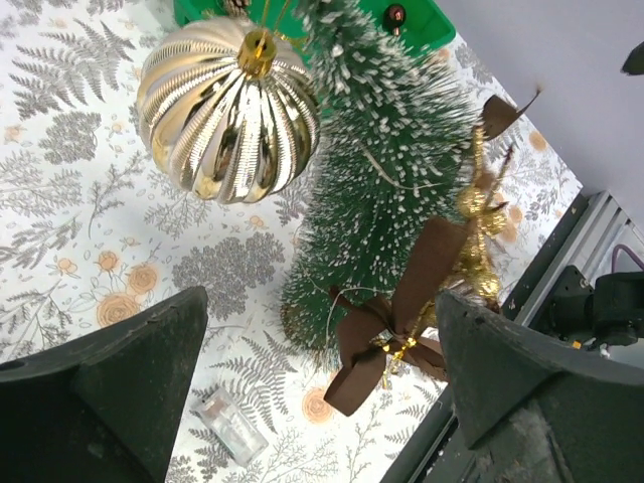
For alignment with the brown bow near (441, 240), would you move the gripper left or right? That's right.
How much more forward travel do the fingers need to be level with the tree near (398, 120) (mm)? I'd say 50 millimeters.
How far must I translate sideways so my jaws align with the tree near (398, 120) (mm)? For the tree near (398, 120): 30 millimeters to the right.
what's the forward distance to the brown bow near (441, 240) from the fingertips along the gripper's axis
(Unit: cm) The brown bow near (441, 240) is 3.0 centimeters ahead.
